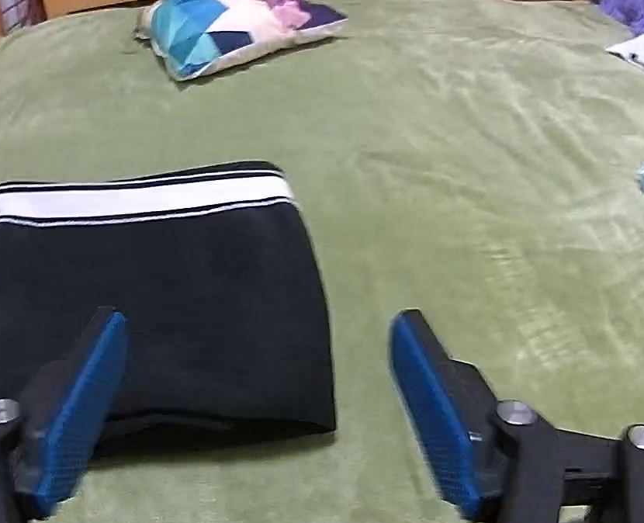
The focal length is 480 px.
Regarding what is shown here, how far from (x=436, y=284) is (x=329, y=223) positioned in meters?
0.13

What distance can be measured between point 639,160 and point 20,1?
2697mm

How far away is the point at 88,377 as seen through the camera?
89mm

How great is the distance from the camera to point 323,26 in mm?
831

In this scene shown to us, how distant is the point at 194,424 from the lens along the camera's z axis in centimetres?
27.1

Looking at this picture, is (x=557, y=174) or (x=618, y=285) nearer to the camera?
(x=618, y=285)

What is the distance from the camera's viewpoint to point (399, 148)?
0.59 m

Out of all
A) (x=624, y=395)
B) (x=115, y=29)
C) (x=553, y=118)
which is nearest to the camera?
(x=624, y=395)

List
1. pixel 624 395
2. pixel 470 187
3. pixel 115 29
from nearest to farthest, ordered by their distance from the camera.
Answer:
pixel 624 395 → pixel 470 187 → pixel 115 29

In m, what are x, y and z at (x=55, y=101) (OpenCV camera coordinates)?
(-0.466, -0.274, 0.714)

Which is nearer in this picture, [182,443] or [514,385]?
[182,443]

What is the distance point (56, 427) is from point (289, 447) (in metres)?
0.26

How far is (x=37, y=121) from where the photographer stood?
658 millimetres

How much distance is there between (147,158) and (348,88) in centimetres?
33.8

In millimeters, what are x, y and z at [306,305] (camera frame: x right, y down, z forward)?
(-10, 31, 337)

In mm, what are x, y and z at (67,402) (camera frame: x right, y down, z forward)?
(-47, 28, 79)

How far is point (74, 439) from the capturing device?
78 millimetres

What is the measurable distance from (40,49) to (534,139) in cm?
106.4

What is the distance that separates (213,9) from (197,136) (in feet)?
1.03

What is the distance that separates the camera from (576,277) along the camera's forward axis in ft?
1.39

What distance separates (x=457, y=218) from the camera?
1.610ft

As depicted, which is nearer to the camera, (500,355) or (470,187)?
(500,355)

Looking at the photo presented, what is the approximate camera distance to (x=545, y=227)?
0.48 meters
